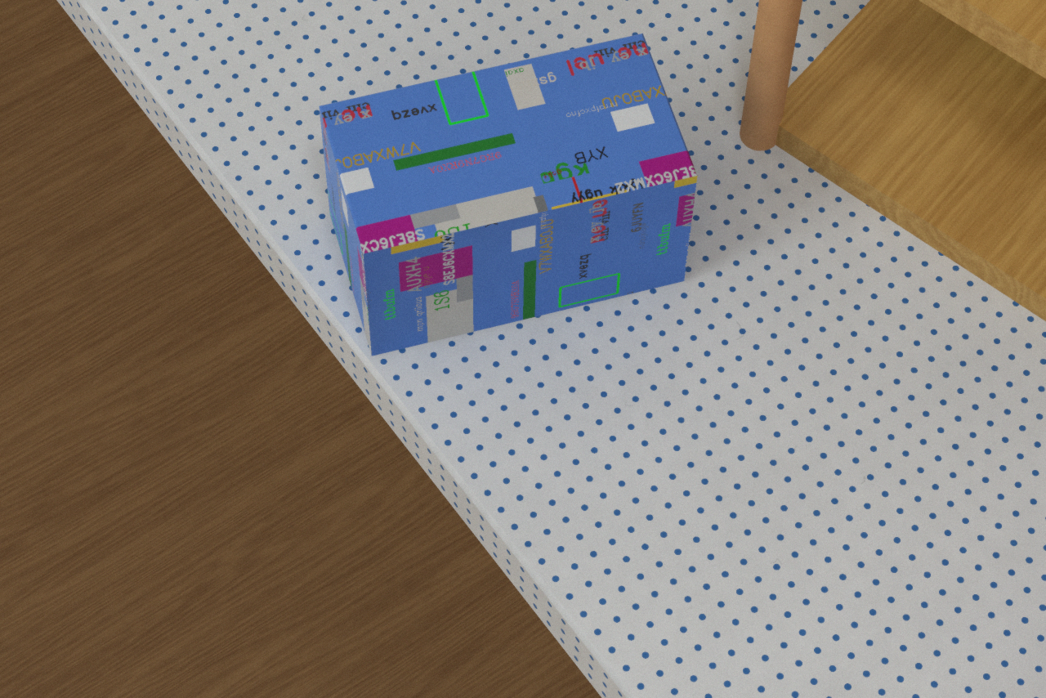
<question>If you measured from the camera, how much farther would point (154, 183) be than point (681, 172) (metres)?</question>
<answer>1.198 m</answer>
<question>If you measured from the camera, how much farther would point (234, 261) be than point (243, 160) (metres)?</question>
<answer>1.070 m</answer>
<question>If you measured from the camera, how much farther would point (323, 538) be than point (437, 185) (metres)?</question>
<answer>1.040 m</answer>
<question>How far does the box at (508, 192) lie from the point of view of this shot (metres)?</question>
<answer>0.916 m</answer>
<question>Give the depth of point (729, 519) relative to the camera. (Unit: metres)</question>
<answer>0.935 m</answer>
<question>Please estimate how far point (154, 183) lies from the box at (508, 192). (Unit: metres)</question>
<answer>1.242 m</answer>
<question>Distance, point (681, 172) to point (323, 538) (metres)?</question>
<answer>1.078 m</answer>
